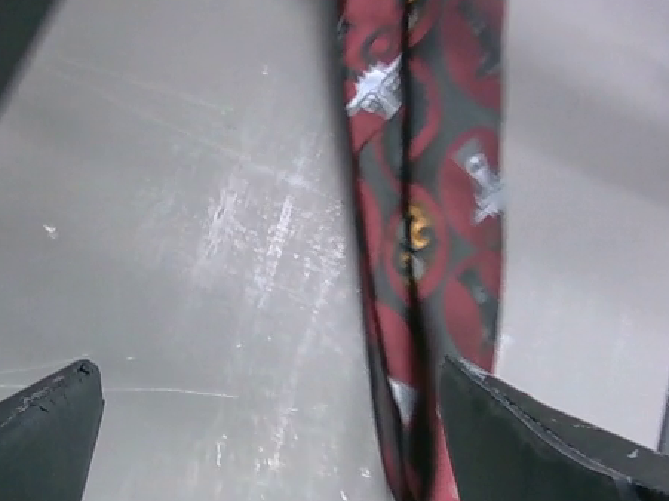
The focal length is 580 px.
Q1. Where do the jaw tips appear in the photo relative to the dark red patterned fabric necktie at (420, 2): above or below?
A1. below

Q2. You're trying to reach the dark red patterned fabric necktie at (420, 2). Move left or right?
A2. right

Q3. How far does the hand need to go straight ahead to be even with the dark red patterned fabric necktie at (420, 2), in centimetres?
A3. 25 cm

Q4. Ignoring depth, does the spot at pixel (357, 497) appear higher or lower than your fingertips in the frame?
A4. lower

